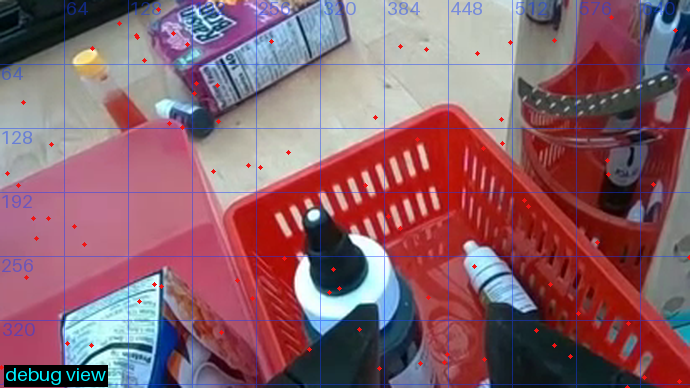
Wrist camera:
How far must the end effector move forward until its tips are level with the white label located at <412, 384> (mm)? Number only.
50
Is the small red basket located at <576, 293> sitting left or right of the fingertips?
right
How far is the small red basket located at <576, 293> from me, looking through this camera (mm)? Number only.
186
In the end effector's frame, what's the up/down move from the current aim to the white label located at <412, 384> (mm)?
52 down
